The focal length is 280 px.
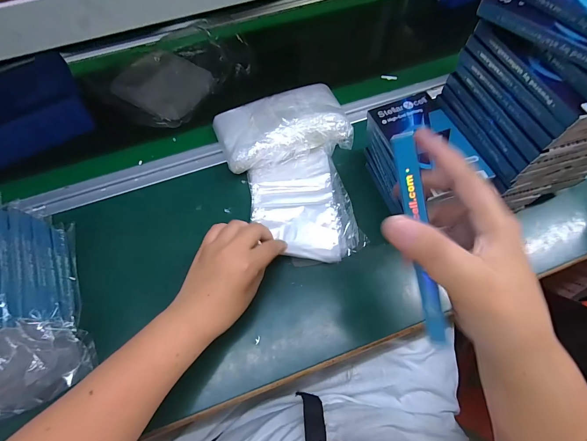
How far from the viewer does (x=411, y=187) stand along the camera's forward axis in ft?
0.535

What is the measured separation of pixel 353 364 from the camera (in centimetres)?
43.3

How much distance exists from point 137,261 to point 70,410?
0.545 ft

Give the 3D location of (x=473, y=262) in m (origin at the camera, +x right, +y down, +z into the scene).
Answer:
(0.101, 0.023, 0.158)

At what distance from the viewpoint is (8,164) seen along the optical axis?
420 mm

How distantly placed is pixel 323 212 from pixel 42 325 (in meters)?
0.311

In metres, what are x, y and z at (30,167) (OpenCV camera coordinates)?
(-0.419, -0.085, 0.451)

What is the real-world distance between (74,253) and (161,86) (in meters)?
0.289

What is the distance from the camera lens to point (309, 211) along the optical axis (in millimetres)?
369

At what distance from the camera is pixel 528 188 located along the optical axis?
300 mm

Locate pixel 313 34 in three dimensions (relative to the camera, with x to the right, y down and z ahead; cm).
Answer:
(5.1, -46.6, 70.9)

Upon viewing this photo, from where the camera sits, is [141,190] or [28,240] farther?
[141,190]

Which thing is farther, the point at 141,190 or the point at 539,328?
the point at 141,190

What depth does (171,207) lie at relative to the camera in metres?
0.381

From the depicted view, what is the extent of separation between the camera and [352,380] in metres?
0.412

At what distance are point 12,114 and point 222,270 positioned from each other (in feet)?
1.464

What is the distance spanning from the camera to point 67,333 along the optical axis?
0.940ft

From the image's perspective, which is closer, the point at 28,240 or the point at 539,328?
the point at 539,328

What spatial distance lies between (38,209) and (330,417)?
472mm

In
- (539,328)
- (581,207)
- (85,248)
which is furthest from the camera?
(581,207)

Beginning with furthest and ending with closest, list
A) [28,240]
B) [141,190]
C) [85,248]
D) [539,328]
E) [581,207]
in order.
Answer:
[581,207] > [141,190] > [85,248] > [28,240] > [539,328]

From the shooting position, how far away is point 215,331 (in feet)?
0.866

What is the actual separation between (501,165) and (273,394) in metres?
0.418
